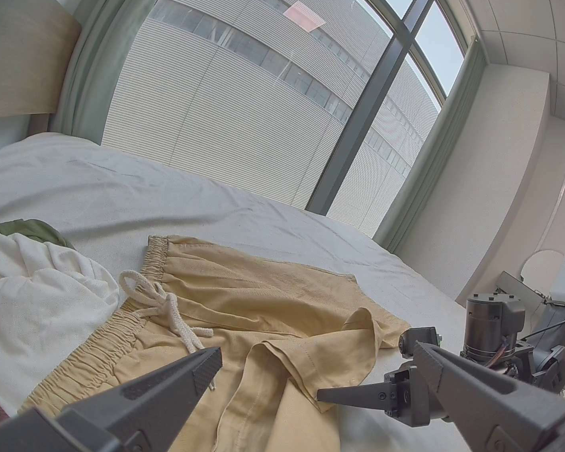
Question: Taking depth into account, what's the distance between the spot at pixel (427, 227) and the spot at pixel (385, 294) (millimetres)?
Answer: Approximately 1703 mm

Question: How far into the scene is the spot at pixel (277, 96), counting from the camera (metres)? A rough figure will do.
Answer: Approximately 1.12 m

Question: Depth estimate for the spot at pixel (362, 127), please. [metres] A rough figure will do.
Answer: Approximately 1.29 m

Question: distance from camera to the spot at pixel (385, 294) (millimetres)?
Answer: Approximately 535 mm

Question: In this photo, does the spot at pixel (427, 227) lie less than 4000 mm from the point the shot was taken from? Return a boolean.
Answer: True

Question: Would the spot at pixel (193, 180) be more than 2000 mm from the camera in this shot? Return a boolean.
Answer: False

